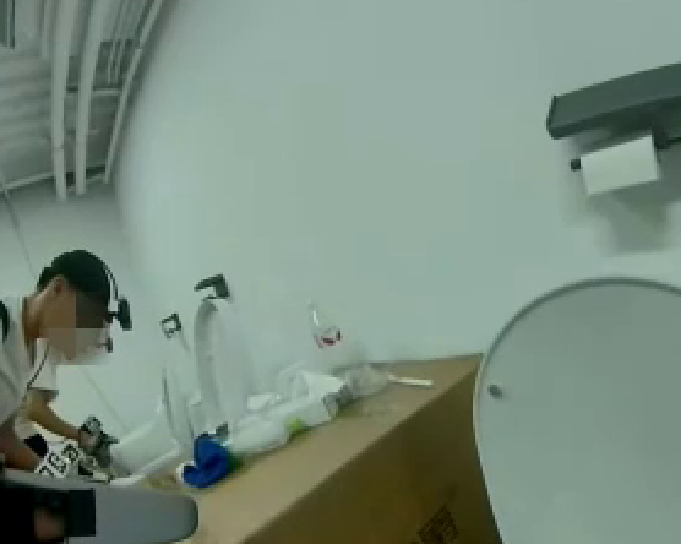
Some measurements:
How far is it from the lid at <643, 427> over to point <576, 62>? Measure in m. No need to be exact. 0.54
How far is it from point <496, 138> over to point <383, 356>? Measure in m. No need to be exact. 0.62
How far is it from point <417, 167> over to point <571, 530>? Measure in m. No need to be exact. 0.70
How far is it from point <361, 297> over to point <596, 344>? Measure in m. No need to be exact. 0.77
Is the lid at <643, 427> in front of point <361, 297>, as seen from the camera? yes
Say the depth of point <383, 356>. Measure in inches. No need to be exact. 40
